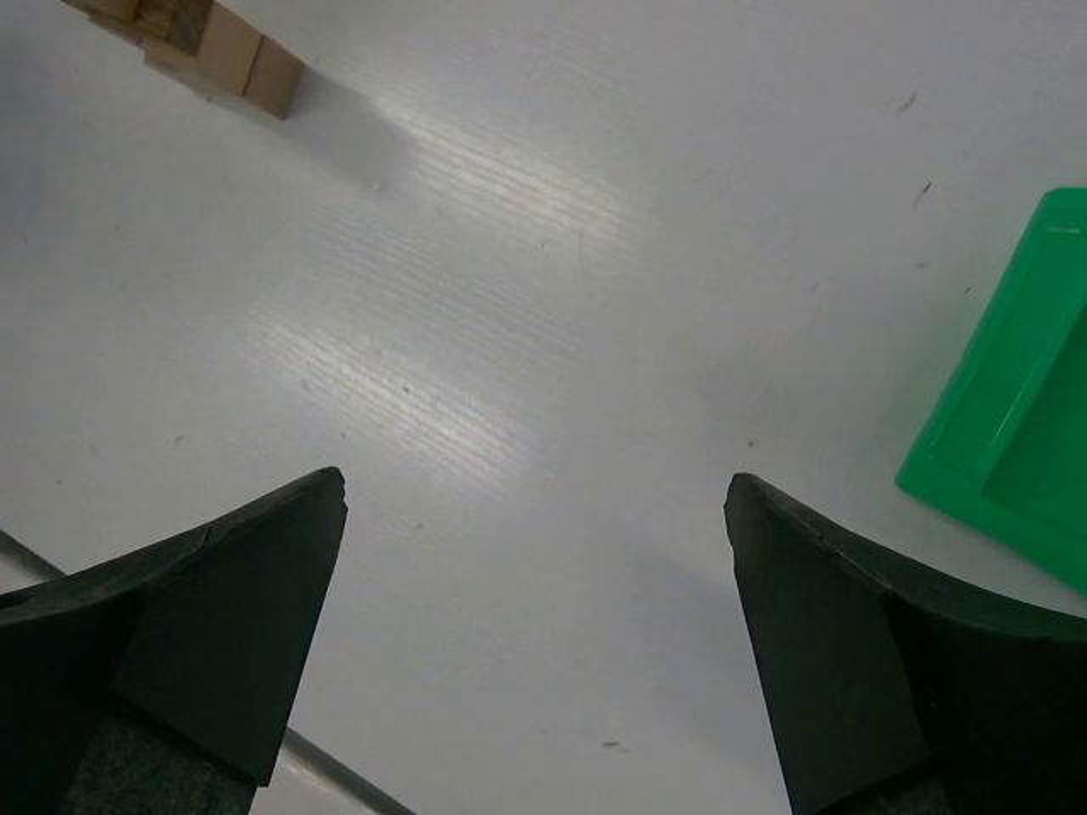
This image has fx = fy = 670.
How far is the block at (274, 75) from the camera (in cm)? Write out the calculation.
Physical span ≈ 2.9 cm
Endpoints: (263, 108), (284, 49)
Apparent span = sqrt((284 - 263)^2 + (108 - 49)^2) = 63 px
Distance from the camera = focal length * physical span / apparent span = 670 * 2.9 / 63 = 30.8 cm
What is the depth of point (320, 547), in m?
0.136
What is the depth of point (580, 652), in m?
0.314
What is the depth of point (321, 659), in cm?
34.7
